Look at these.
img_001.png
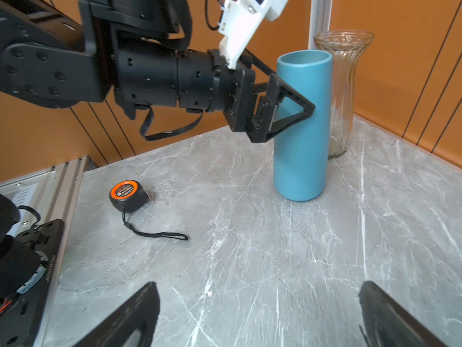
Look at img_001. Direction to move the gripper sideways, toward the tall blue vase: right.
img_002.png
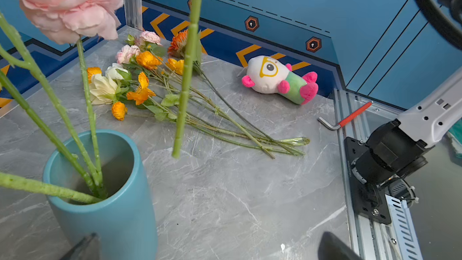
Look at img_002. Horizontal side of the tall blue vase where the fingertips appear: right
